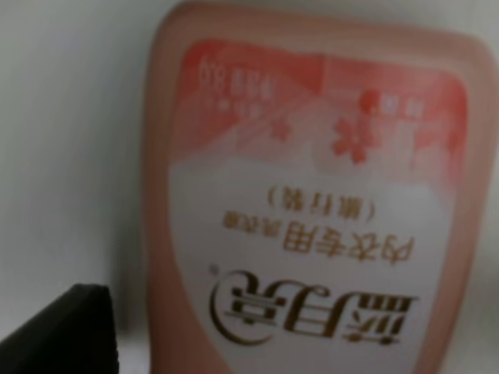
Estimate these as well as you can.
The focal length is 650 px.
> Compute the depth of the bottle in camera coordinates. [m]
0.088
> I want to point straight at the bottle. In my camera view, up or down?
up
> sideways offset the bottle vs gripper
[m] Use signs: + is right.
-0.001
